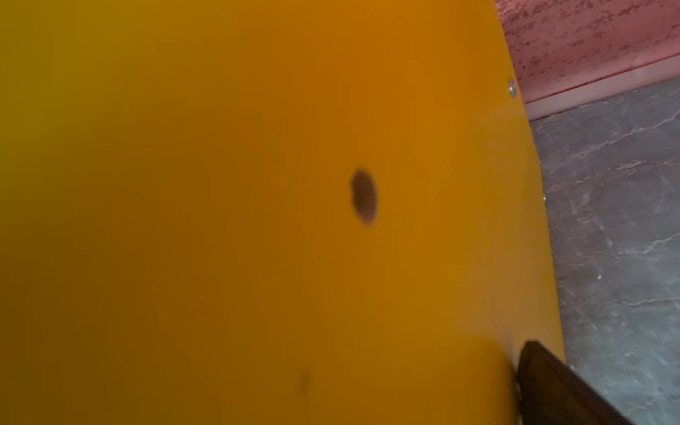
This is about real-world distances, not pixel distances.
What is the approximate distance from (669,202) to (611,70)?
0.135m

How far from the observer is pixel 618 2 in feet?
0.808

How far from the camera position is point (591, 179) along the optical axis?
0.272m

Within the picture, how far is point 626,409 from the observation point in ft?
0.720

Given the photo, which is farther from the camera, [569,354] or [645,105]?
[645,105]

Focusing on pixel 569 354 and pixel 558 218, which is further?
pixel 558 218

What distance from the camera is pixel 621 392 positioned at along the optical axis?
0.731ft

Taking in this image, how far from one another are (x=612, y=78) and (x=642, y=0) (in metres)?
0.071

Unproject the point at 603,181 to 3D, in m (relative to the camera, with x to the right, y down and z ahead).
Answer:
(0.209, -0.023, 0.266)

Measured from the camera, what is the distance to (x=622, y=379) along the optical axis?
224 mm

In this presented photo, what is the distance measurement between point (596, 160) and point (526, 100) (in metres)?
0.099

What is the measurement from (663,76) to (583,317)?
0.661 feet

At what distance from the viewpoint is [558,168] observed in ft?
0.947

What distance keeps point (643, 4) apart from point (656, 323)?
220mm

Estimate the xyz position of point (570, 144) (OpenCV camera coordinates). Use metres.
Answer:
(0.201, -0.056, 0.290)

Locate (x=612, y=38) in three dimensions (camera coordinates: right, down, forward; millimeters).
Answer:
(234, -140, 274)

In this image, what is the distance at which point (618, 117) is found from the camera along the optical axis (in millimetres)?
276

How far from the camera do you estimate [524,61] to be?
0.987ft

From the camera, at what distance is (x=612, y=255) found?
24.8cm
